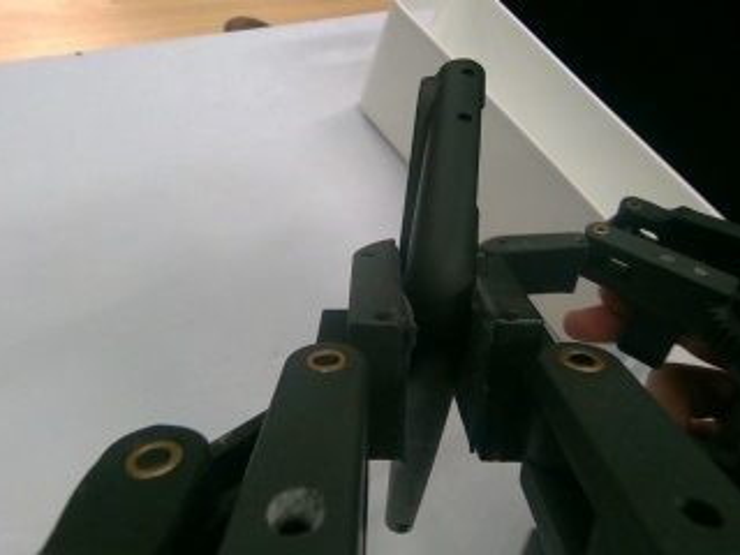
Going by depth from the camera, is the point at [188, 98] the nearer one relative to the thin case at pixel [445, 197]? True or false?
false
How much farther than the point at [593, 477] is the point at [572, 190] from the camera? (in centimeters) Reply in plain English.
Taking the point at [593, 477] as the reference, the point at [572, 190] is farther away by 23.0 centimetres.
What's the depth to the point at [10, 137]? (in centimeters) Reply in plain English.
From the lens, the point at [10, 137] is about 28.8 centimetres away.
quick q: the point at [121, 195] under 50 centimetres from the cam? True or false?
true
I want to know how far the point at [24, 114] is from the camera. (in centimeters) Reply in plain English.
The point at [24, 114] lies at roughly 29.8 centimetres from the camera.
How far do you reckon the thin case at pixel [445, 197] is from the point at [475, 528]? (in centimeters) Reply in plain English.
Going straight from the thin case at pixel [445, 197] to the point at [475, 528] covers 22.4 centimetres.
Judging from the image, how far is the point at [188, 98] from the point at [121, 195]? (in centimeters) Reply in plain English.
The 3D distance between the point at [188, 98] and the point at [121, 195] comes to 9.7 centimetres.
